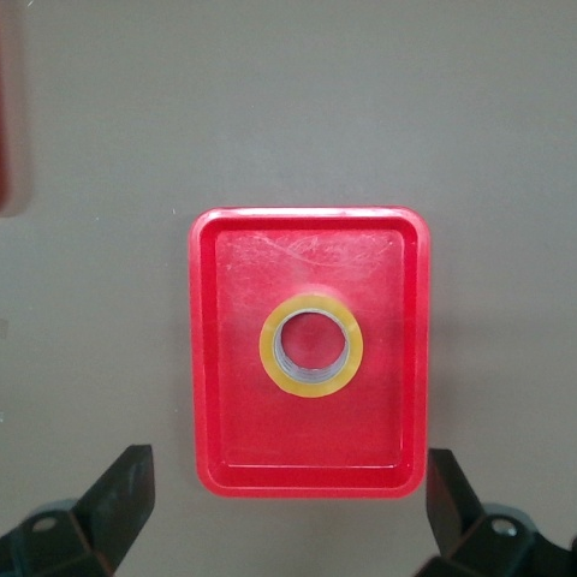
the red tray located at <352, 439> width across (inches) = 10.5
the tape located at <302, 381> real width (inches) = 4.3
